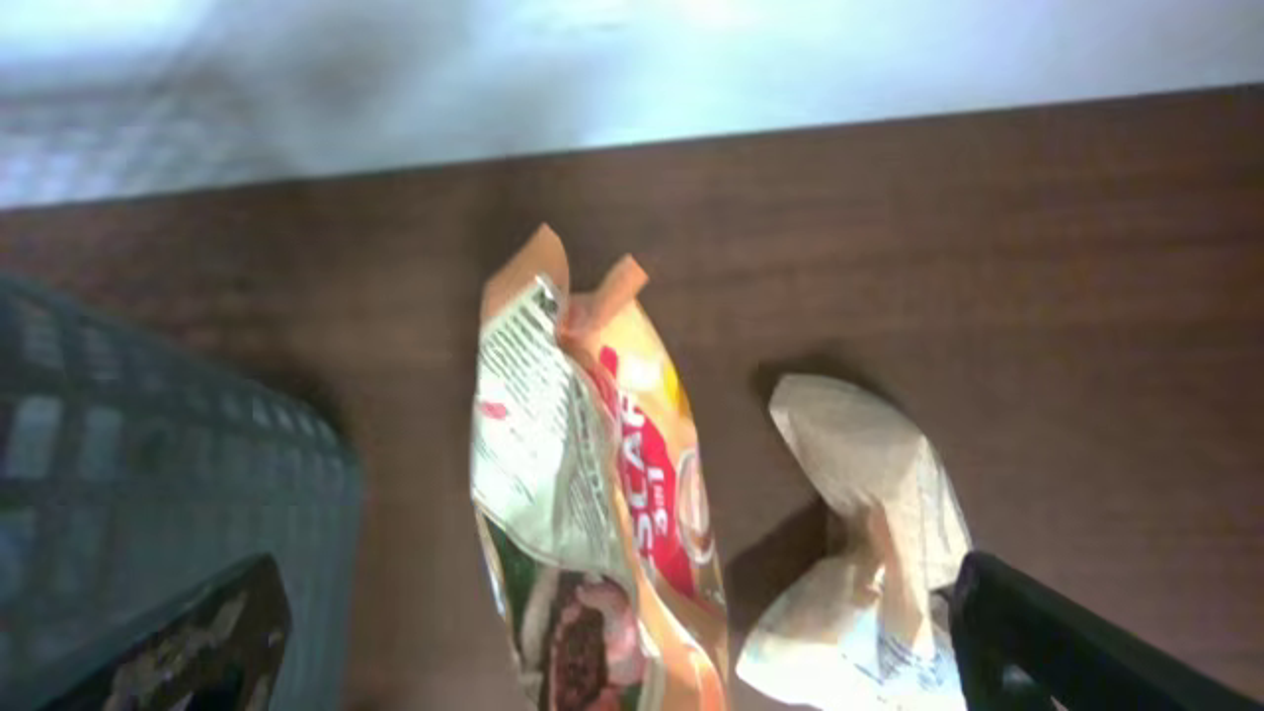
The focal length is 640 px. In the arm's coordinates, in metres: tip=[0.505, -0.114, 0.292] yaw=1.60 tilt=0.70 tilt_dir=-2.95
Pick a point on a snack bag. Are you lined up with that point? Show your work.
Snack bag: at (585, 465)
Going straight down, the gripper lands at: (686, 544)
Error right in the picture ≈ -0.035 m
Error up in the picture ≈ 0.031 m
Picture right, in the arm's axes = (cos(yaw), sin(yaw)) = (cos(1.60), sin(1.60)) = (-0.029, 1.000)
Picture up, in the arm's axes = (-sin(yaw), cos(yaw)) = (-1.000, -0.029)
Move = error right × picture right + error up × picture up = -0.035 × (-0.029, 1.000) + 0.031 × (-1.000, -0.029) = (-0.030, -0.036) m
Goal = tip + move = (0.505, -0.114) + (-0.030, -0.036) = (0.475, -0.150) m
Length of the move = √((-0.030)² + (-0.036)²) = 0.047 m
Lined up (within 0.02 m)? 0.047 ≥ 0.02, so no
